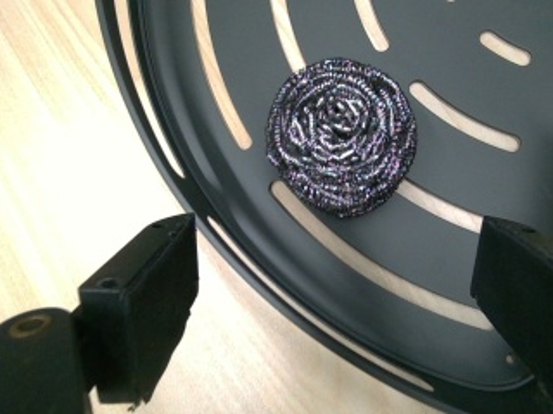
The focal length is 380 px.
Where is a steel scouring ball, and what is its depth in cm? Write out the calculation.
Location: (343, 135)
Edges: (273, 101), (408, 168)
Size in pixels = sqrt((408 - 273)^2 + (168 - 101)^2) = 151 px
Actual size: about 5.8 cm
Distance = focal length * actual size / size in pixels = 380 * 5.8 / 151 = 14.6 cm
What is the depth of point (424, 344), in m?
0.168
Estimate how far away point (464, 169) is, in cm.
17.3
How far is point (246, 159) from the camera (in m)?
0.181
